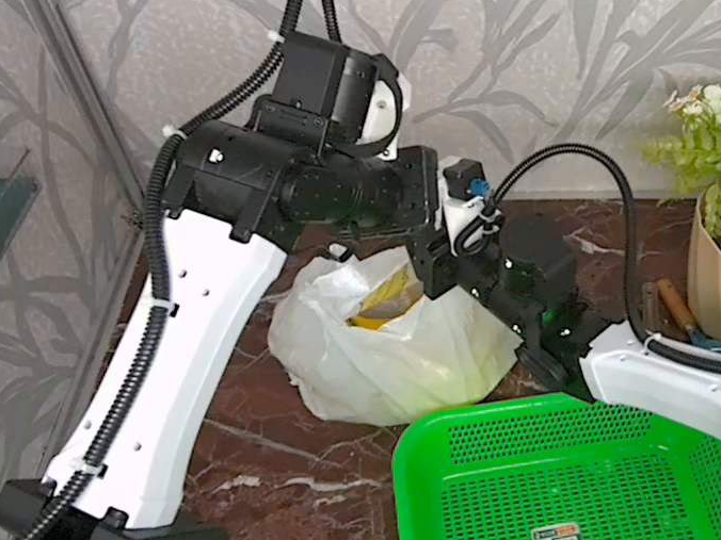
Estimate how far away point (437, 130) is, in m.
1.168
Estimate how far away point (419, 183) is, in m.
0.617
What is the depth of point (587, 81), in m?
1.114
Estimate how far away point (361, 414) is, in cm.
91.7
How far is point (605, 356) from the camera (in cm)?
67.0
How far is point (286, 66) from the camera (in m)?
0.518
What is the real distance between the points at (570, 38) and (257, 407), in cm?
63.6
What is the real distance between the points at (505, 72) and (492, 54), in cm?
3.7
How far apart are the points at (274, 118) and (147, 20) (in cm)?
62.6
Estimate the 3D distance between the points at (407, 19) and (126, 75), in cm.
40.5
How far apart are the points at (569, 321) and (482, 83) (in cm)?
50.5
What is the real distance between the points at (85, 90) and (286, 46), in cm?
68.8
